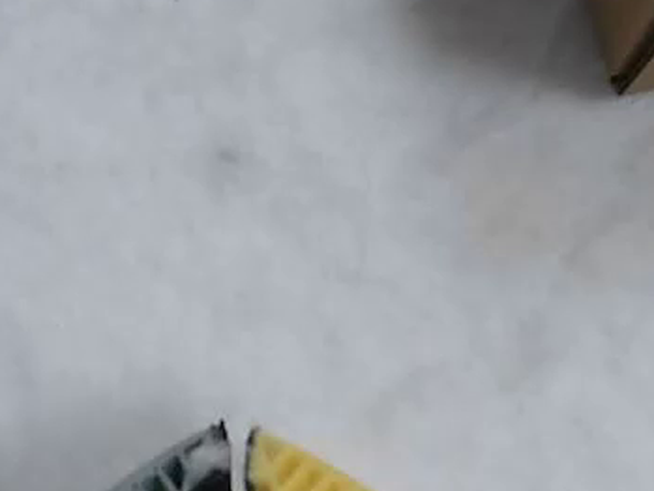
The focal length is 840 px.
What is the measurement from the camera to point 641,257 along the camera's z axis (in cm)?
16.9

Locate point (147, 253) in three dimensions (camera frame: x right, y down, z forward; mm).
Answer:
(-37, 2, 172)

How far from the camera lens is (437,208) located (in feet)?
0.562

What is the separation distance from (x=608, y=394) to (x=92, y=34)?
0.129 m

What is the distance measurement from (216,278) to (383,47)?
2.34 inches

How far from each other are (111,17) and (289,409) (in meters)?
0.093

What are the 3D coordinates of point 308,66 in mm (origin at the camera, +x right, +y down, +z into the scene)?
(-4, -37, 180)

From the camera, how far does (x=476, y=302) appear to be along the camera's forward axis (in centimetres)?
16.6

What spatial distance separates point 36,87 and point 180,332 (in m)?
0.063

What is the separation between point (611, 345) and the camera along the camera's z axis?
6.49 inches

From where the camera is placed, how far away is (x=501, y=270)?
0.167 m

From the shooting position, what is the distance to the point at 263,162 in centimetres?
17.8

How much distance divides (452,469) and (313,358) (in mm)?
34

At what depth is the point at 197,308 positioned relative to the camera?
16.8cm

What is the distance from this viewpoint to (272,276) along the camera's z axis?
0.555 ft

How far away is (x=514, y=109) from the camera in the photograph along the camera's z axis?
6.89 inches

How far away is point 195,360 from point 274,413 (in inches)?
0.75

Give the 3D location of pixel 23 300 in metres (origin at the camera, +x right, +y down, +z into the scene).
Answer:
(-0.062, 0.011, 0.171)
